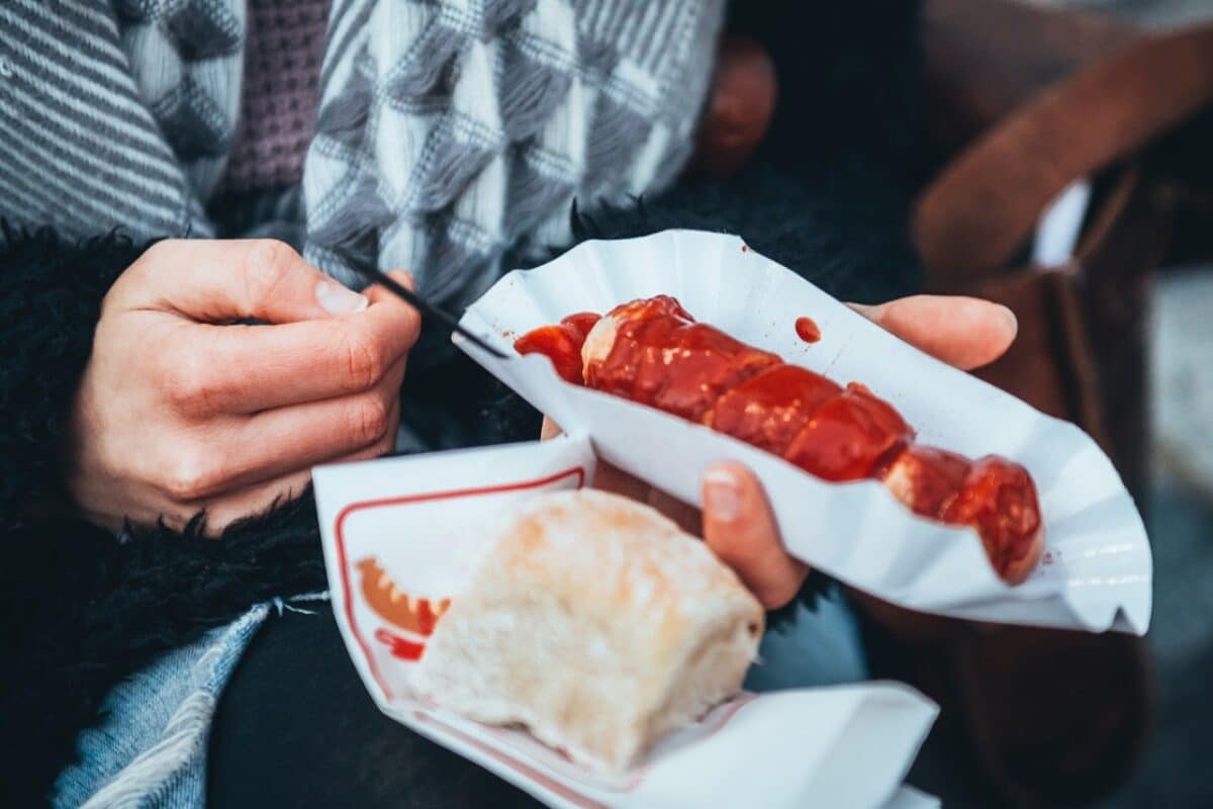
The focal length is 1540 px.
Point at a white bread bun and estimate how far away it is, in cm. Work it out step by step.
Position in the image: (593, 628)
Opposite edges: (426, 648), (760, 609)
Apparent size = √((760 - 426)² + (648 - 609)²) = 336 px
Actual size ≈ 8.0 cm
Distance from the camera = focal length · actual size / apparent size = 1540 · 8.0 / 336 = 36.7 cm
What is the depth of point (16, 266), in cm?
42.5
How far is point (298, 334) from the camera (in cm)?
39.6
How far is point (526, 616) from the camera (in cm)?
36.9
